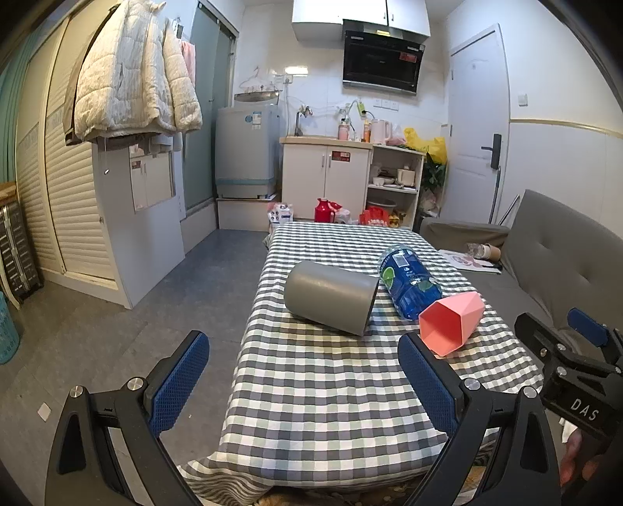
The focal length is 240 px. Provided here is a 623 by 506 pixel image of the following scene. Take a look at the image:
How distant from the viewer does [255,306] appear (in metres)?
0.32

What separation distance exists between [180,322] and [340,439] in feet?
3.32

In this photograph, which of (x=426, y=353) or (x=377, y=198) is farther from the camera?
(x=377, y=198)

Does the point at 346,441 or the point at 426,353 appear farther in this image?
the point at 346,441

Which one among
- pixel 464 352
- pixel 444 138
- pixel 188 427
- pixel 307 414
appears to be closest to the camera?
pixel 307 414

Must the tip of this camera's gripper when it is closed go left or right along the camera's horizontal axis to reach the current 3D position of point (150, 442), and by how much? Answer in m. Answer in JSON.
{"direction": "left", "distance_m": 0.039}

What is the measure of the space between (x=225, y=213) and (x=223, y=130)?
0.74 m

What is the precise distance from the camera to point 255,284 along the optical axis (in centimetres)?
131.6

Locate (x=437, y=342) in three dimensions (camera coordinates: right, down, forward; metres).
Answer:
(0.171, 0.096, 0.258)

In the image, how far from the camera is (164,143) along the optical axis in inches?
39.11

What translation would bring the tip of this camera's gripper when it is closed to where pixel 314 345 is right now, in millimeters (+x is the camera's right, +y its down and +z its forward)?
(14, 54, 130)

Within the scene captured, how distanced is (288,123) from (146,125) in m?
1.63

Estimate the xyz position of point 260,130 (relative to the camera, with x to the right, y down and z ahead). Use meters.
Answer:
(-0.331, -1.063, 1.633)

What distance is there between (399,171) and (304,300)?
2.04 meters

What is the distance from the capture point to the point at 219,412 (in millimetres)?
621

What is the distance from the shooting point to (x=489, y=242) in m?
0.98

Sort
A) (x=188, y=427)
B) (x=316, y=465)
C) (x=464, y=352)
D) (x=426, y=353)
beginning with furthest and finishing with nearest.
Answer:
(x=188, y=427)
(x=464, y=352)
(x=316, y=465)
(x=426, y=353)

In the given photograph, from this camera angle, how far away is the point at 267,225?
201.3cm

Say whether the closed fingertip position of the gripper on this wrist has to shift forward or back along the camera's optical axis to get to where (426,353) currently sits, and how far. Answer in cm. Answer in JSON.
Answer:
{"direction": "back", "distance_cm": 4.4}

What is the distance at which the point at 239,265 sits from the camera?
59.07 inches

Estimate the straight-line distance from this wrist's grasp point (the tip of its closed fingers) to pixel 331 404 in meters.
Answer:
0.11

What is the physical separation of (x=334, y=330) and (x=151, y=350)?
87.7cm

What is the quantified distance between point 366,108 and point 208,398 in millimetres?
2475

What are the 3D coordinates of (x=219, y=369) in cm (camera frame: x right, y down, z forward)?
(-30.3, 37.6, 78.2)

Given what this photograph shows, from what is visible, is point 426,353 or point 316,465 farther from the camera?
point 316,465

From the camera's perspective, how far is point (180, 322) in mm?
978

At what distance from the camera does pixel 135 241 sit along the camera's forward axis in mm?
1002
